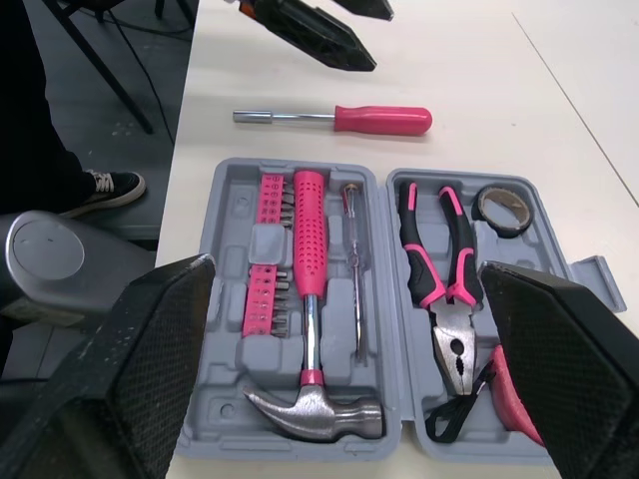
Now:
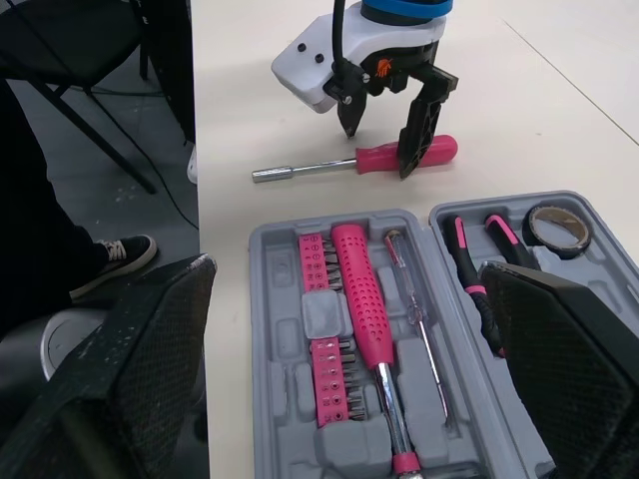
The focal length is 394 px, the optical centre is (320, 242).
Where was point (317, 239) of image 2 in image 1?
[278, 179]
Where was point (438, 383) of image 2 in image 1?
[358, 320]
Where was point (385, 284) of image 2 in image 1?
[332, 230]
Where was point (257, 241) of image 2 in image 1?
[222, 172]
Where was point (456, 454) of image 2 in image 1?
[358, 379]
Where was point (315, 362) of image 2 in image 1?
[251, 284]
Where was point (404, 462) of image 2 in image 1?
[310, 376]
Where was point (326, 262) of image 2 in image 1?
[283, 201]
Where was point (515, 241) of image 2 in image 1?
[460, 213]
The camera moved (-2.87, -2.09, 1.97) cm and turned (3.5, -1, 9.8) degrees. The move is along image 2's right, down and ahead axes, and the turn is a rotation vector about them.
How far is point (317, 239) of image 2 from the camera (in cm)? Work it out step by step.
In image 1: (278, 179)
Lens distortion: small
Corrected for the turn = (278, 179) rotated by (-3.5, 1, -9.8) degrees = (277, 211)
Disparity in x = 277 - 317 = -40 px
Pixels from centre = 277 - 320 = -43 px
Depth = (focal length × move right - pixels from centre × move ahead) / disparity = (394 × (-2.87) - (-43) × 1.97) / (-40) = (-1130.78 - (-84.71)) / (-40) = -1046.07 / (-40) = 26.2 cm
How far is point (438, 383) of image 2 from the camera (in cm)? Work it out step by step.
In image 1: (358, 320)
Lens distortion: small
Corrected for the turn = (358, 320) rotated by (-3.5, 1, -9.8) degrees = (380, 337)
Disparity in x = 380 - 438 = -58 px
Pixels from centre = 380 - 320 = 60 px
Depth = (focal length × move right - pixels from centre × move ahead) / disparity = (394 × (-2.87) - 60 × 1.97) / (-58) = (-1130.78 - 118.2) / (-58) = -1248.98 / (-58) = 21.5 cm
